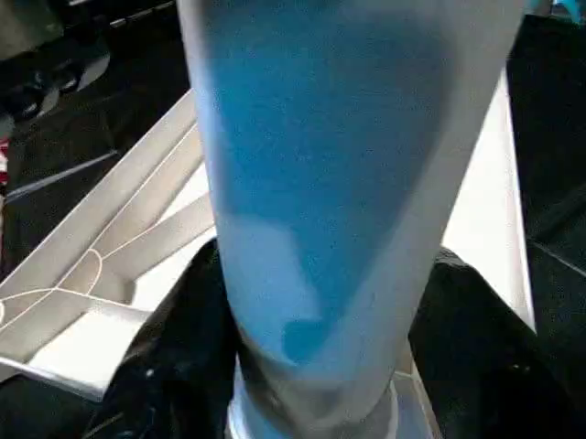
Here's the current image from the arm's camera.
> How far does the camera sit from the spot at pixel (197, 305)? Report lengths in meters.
0.067m
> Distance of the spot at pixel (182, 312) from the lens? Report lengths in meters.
0.066m
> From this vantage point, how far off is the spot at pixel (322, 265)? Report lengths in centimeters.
5.5cm
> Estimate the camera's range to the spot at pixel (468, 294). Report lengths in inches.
2.8in
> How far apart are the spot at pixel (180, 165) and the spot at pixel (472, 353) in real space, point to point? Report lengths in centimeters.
30.8cm
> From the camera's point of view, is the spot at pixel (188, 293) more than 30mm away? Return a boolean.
True
